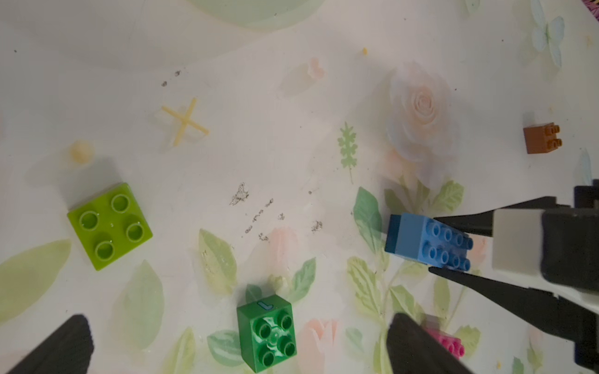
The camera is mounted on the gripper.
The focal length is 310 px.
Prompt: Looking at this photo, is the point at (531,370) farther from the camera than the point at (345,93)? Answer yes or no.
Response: yes

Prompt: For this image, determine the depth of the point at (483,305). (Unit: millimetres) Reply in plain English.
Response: Around 391 mm.

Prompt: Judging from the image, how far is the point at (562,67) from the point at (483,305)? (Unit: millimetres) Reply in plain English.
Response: The distance is about 376 mm.

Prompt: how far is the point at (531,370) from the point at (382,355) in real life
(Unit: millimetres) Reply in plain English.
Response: About 258 mm apart.

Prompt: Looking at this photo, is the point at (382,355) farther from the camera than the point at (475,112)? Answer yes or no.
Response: no

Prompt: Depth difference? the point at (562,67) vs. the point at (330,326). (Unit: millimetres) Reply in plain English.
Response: 272 mm.

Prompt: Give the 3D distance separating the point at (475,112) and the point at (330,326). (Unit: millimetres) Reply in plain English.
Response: Straight line: 284 mm.

